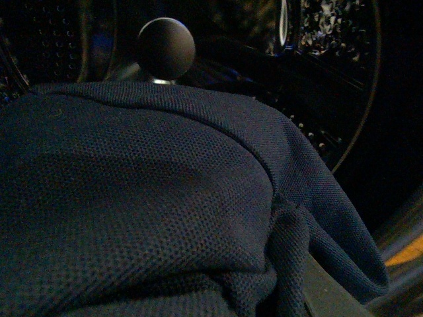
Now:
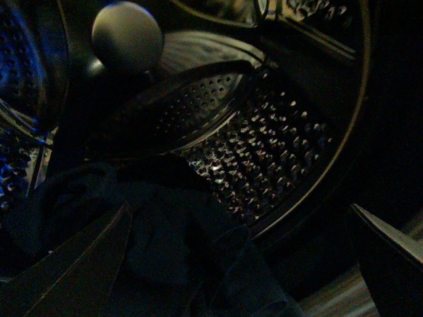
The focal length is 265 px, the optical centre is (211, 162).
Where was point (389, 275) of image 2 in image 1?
on the gripper
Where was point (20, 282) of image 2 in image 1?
on the gripper
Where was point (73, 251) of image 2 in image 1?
on the gripper
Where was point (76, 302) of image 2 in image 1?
on the gripper
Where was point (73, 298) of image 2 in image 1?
on the gripper
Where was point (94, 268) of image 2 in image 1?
on the gripper
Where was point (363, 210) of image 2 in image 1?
on the gripper
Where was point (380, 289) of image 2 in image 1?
on the gripper
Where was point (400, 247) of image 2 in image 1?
on the gripper
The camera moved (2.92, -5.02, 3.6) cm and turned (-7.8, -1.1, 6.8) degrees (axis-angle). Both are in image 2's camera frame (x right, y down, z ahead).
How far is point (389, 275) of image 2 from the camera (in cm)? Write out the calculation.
In image 1: it moves with the camera, so can't triangulate
Depth: about 7.8 cm
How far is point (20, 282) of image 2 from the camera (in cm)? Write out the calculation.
In image 1: it moves with the camera, so can't triangulate
Depth: about 6.2 cm
